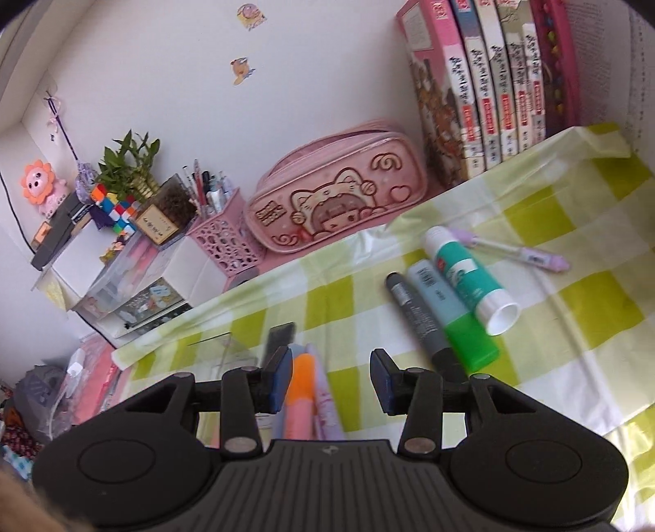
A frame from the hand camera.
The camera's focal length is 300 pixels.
- which one closer to camera, the surface at x=326, y=140 or the surface at x=327, y=369?
1. the surface at x=327, y=369
2. the surface at x=326, y=140
- 1.
- which one closer to camera, the surface at x=195, y=122 or the surface at x=419, y=94?
1. the surface at x=419, y=94
2. the surface at x=195, y=122
- 1.
- which one closer to camera, the surface at x=337, y=122 or the surface at x=449, y=454?
1. the surface at x=337, y=122
2. the surface at x=449, y=454
- 2.
- distance from the surface at x=326, y=140 to the surface at x=440, y=131?
1. 51.8cm
2. 33.9cm
3. 14.5cm
4. 22.2cm
- 3.
- depth from camera for the surface at x=440, y=131
1. 14.3cm
2. 28.4cm
- 2.
- Could you work out the distance between the surface at x=449, y=454 and the surface at x=195, y=122?
1. 46.8cm
2. 78.7cm
3. 27.8cm
- 1.
